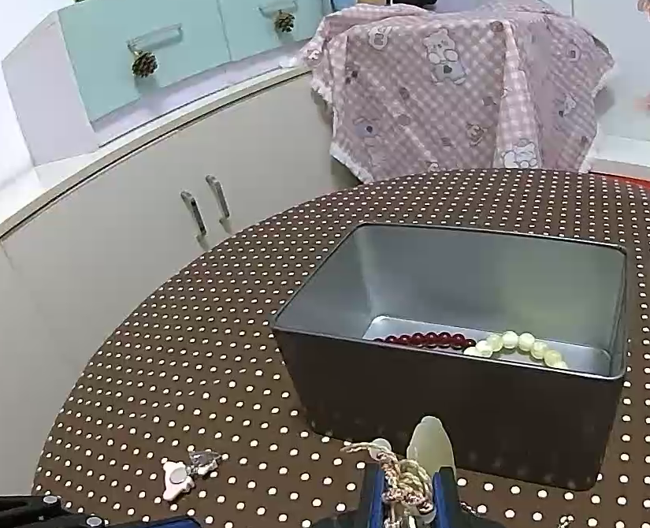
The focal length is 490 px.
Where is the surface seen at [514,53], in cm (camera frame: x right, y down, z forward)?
(35.8, -44.3, 87.4)

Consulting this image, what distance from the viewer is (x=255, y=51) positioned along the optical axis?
107.9cm

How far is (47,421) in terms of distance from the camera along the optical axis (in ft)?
2.27

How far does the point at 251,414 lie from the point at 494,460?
0.439 feet

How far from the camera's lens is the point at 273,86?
3.356 feet

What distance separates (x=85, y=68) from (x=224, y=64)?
13.25 inches

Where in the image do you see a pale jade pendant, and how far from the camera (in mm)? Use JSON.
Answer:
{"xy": [429, 438], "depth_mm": 137}

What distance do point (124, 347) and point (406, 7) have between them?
1236 millimetres

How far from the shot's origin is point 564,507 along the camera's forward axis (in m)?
0.16

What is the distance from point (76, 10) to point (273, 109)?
485mm

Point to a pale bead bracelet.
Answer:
[517,344]

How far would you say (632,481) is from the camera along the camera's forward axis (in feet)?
0.53

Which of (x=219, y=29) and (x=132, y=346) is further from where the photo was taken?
(x=219, y=29)

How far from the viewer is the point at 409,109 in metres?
1.08

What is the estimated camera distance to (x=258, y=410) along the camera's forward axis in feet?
0.84

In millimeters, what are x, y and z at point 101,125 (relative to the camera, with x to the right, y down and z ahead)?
(-426, -275, 832)

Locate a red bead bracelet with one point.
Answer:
(425, 340)

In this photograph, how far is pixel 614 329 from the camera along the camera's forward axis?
207 millimetres

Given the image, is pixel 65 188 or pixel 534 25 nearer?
pixel 65 188
